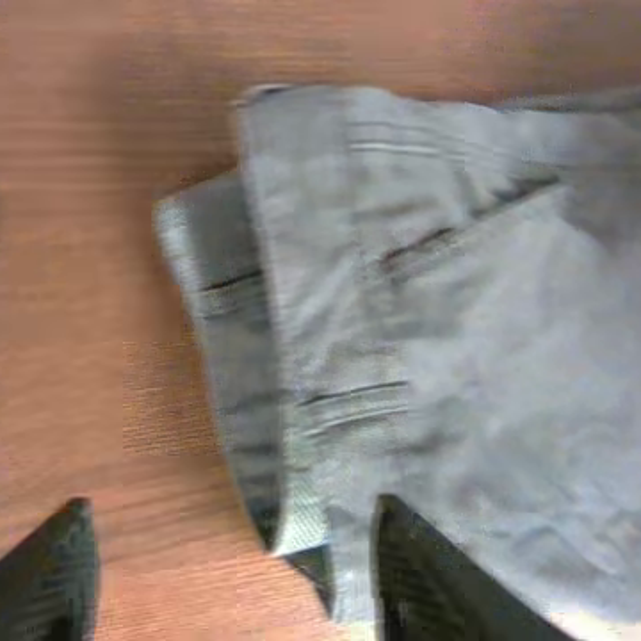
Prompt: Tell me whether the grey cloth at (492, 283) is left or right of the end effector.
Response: That's right.

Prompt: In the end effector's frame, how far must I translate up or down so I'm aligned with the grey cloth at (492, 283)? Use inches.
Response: It's 1.6in down in the gripper's frame.

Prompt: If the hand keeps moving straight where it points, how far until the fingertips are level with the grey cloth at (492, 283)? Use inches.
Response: Approx. 8.0in.

